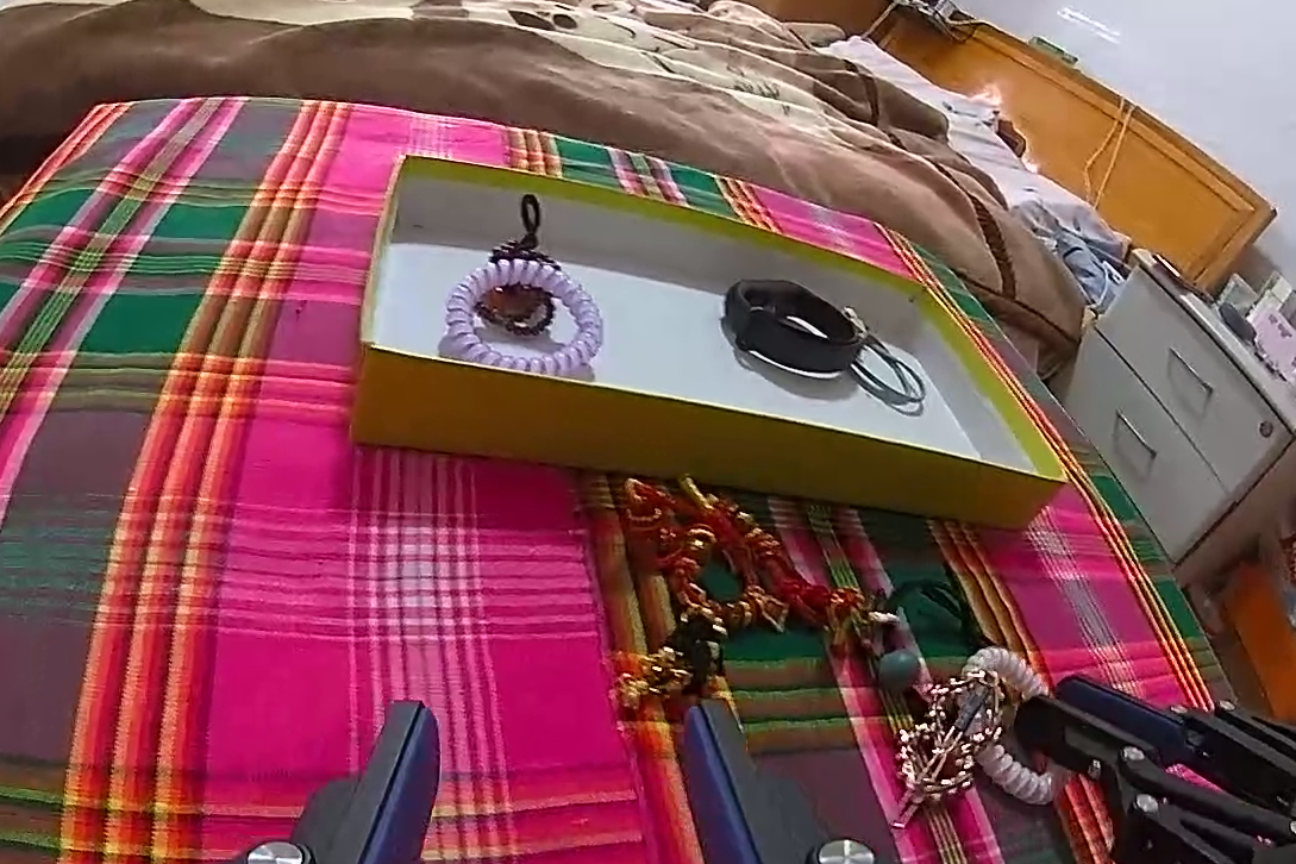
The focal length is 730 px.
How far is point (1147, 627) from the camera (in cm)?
27.0
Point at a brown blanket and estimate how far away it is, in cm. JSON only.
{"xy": [240, 11], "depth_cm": 62.2}
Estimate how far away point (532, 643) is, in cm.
17.9
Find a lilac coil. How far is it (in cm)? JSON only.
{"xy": [505, 274], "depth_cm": 24.8}
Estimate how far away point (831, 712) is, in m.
0.19
